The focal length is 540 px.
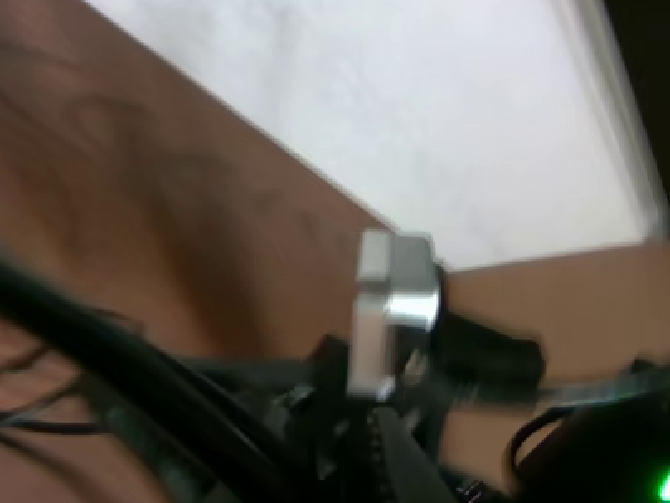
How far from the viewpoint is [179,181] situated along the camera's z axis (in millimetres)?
539

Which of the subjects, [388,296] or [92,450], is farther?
[92,450]

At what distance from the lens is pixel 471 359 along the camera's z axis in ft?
0.494

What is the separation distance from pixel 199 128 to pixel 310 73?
13.1 centimetres

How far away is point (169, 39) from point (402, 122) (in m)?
0.272

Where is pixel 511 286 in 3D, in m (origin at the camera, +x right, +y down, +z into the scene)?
(0.332, 0.066, 1.018)

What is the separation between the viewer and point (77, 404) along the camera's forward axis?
421mm

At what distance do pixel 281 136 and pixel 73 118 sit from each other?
0.273 metres

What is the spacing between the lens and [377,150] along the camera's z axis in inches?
27.51

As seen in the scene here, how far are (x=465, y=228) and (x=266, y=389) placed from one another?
772 millimetres

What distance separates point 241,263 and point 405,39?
28.6 centimetres

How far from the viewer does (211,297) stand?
0.552 meters

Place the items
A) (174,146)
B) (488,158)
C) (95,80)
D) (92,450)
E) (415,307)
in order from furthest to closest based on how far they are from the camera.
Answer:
(488,158) > (174,146) > (95,80) > (92,450) > (415,307)

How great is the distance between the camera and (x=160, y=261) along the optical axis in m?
0.506

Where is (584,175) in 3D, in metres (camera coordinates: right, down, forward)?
(0.342, -0.104, 0.738)

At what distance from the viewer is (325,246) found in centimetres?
73.1

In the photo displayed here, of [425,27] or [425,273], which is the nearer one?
[425,273]

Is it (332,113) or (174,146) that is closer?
(174,146)

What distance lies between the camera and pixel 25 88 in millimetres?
424

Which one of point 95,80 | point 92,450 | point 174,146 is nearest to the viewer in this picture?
point 92,450

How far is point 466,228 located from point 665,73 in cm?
35.8

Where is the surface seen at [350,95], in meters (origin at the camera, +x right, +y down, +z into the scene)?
(0.017, -0.172, 0.594)

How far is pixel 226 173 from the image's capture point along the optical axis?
595 mm
